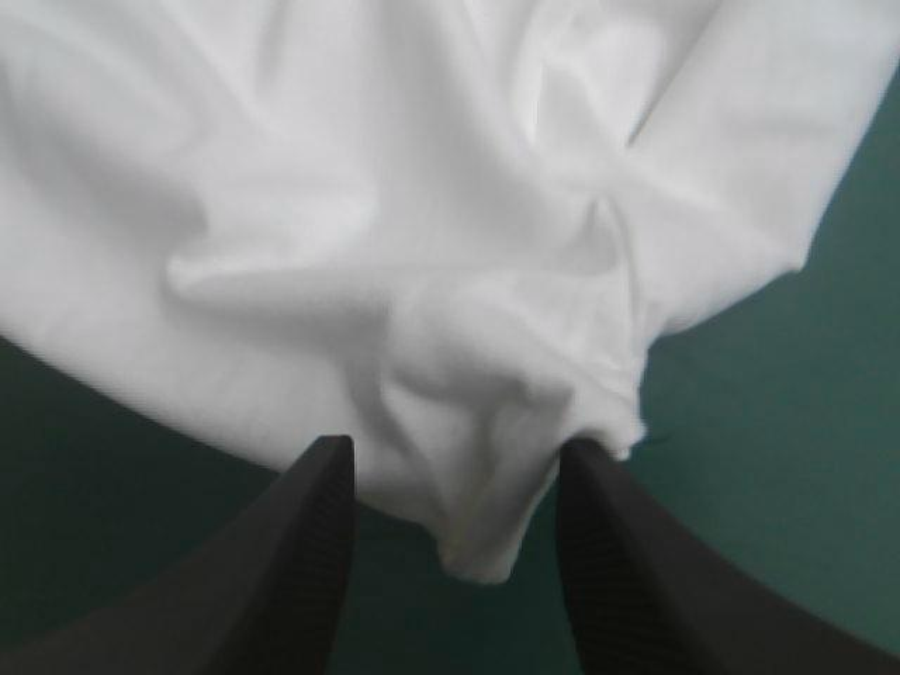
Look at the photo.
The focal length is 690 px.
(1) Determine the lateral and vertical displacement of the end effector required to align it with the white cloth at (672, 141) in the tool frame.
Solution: 5.6 cm right; 4.9 cm up
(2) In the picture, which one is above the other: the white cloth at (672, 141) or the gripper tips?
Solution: the white cloth at (672, 141)
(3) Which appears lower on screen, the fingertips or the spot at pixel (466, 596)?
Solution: the spot at pixel (466, 596)
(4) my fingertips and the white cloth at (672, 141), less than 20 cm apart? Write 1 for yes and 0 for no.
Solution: 1
